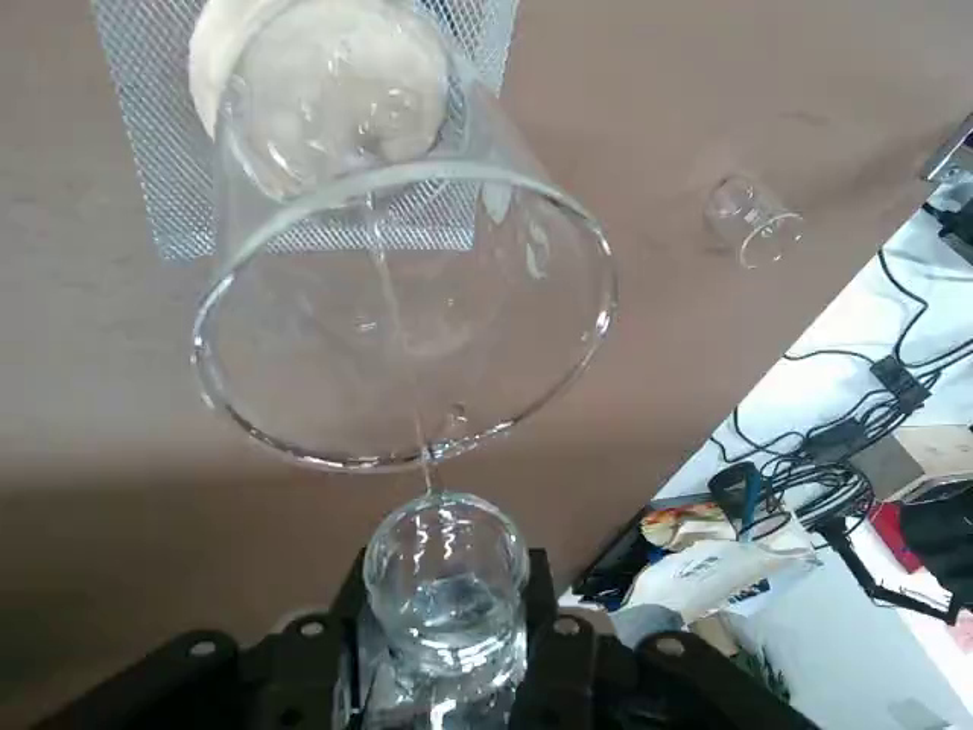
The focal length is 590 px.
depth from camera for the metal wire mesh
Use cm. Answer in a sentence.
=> The depth is 17.0 cm.
